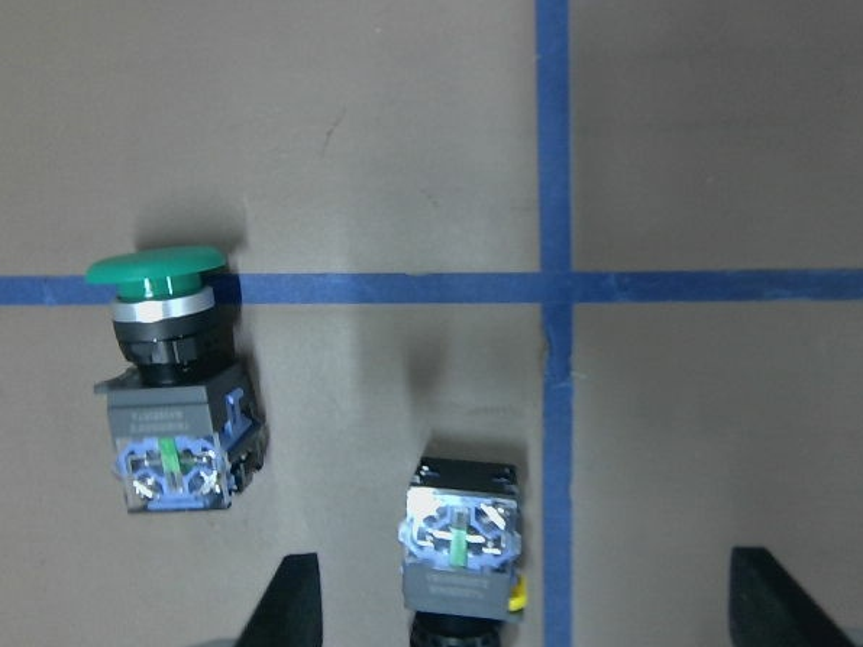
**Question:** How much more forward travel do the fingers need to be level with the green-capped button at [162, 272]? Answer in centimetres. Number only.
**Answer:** 3.8

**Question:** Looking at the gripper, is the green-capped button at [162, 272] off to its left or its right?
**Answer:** left

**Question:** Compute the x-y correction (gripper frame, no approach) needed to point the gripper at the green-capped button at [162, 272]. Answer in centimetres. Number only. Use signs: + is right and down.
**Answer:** (-10.0, -6.9)

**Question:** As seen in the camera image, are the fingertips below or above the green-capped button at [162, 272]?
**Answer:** below

